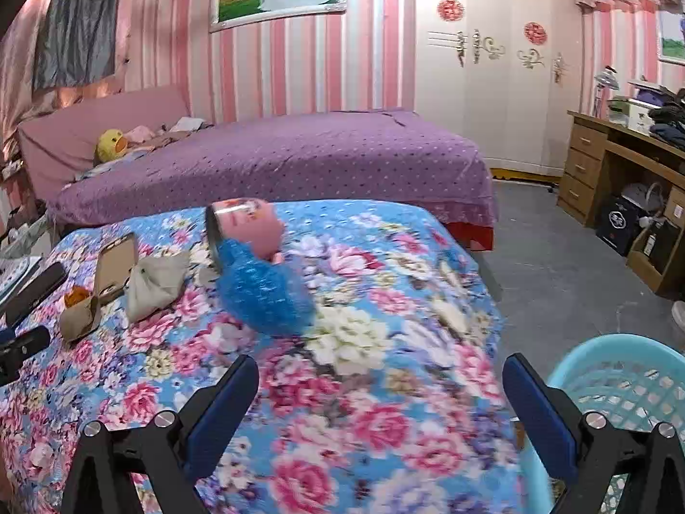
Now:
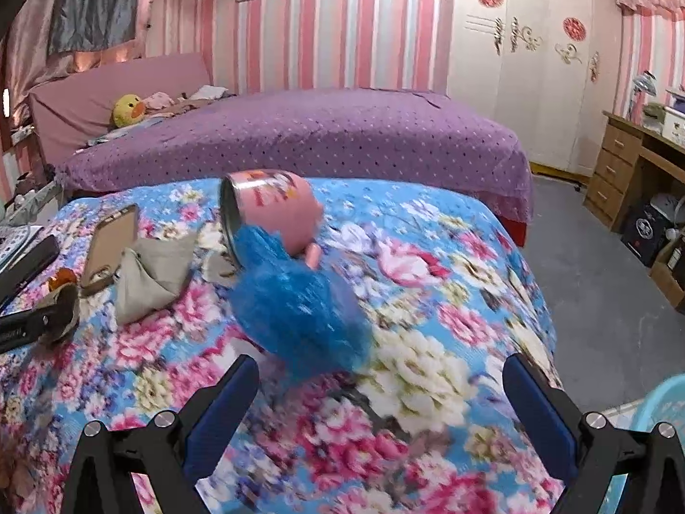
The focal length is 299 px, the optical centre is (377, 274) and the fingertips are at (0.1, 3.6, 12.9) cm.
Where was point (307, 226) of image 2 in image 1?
[272, 239]
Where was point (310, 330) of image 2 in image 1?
[273, 309]
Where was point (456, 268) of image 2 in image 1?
[389, 261]
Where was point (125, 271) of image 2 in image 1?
[133, 282]
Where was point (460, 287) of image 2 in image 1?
[390, 275]
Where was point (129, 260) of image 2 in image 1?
[136, 274]
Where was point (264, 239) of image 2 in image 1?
[238, 248]
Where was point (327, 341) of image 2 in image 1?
[284, 315]
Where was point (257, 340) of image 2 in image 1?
[237, 321]
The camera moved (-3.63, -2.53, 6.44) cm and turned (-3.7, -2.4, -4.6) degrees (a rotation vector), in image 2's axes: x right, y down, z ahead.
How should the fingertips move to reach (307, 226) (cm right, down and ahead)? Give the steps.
Match in image 1: (272, 239)
Lens distortion: too large to triangulate
Depth ≈ 22.6 cm
Right of the camera ≈ -5.5 cm
Down from the camera ≈ -3.8 cm
Offset = (right, down, depth) − fingertips = (-5.5, -3.8, 22.6) − (0.1, 3.6, 12.9) = (-5.6, -7.4, 9.7) cm
Would the fingertips close on that exact spot? no
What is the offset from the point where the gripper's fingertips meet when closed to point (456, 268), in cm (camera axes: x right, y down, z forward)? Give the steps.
Match in image 1: (389, 261)
Lens distortion: small
Without the rotation = (389, 261) rotated by (3.7, 2.4, 4.6) degrees = (403, 243)
Parallax in x = 403 − 456 = -53 px
Pixels from centre = 403 − 377 = 26 px
Depth = (focal length × move right − pixels from centre × move ahead) ÷ parallax = (299 × (-3.63) − 26 × 6.44) ÷ (-53) = (-1085.37 − 167.44) ÷ (-53) = -1252.81 ÷ (-53) = 23.6 cm
Right of the camera ≈ 6.4 cm
Down from the camera ≈ -0.5 cm
Offset = (right, down, depth) − fingertips = (6.4, -0.5, 23.6) − (0.1, 3.6, 12.9) = (6.3, -4.1, 10.7) cm
Would the fingertips close on that exact spot? no
